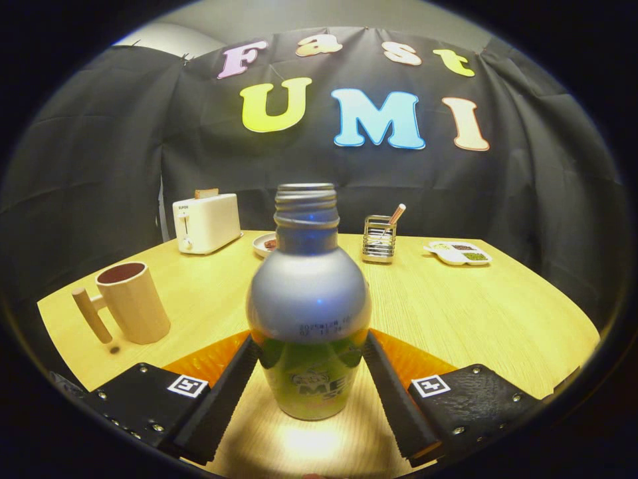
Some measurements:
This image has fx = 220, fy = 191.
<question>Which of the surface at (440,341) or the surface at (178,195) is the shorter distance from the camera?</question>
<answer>the surface at (440,341)</answer>
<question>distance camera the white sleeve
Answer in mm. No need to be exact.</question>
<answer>not in frame</answer>
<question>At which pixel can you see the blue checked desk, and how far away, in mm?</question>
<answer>not visible</answer>
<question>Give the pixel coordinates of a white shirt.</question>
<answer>white shirt not found</answer>
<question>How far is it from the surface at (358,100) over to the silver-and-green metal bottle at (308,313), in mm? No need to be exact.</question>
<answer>approx. 854 millimetres</answer>
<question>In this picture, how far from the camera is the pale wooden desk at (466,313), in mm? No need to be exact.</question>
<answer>approx. 264 millimetres</answer>
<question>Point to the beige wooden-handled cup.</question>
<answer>(132,303)</answer>
